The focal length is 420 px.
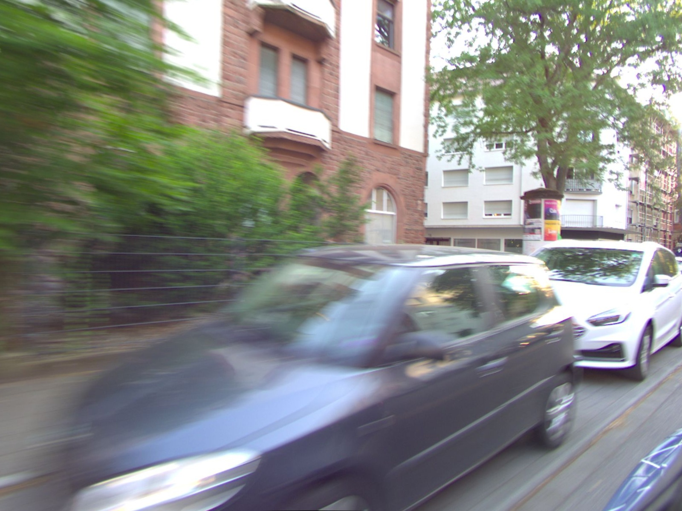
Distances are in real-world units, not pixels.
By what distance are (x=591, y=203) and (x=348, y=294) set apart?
3706 centimetres

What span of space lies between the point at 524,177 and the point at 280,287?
3619 cm

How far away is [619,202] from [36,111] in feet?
143

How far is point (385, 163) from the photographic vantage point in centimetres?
1682

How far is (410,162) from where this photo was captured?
17.9m

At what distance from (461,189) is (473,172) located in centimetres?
166

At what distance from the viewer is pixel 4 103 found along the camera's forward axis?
3277mm

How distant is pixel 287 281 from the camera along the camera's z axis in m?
2.86

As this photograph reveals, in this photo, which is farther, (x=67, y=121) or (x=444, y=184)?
(x=444, y=184)

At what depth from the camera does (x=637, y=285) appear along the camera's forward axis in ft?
17.6

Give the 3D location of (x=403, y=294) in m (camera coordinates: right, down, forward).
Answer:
(0.61, 0.37, 4.23)

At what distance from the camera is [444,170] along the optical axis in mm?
38179

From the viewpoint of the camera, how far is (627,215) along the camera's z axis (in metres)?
38.8

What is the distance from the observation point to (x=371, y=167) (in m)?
16.2

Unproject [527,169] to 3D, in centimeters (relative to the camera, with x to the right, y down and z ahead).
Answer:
(1492, -667, 3500)

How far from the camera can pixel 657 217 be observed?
138 feet

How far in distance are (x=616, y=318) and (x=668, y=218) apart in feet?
184

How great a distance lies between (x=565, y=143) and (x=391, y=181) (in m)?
8.78

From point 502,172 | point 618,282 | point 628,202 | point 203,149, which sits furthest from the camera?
point 628,202

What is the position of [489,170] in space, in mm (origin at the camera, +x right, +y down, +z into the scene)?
(12515, -6925, 36655)

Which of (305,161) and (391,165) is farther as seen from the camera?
(391,165)

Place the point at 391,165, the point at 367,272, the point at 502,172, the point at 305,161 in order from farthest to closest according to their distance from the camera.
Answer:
the point at 502,172 → the point at 391,165 → the point at 305,161 → the point at 367,272

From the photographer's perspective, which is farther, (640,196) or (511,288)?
(640,196)
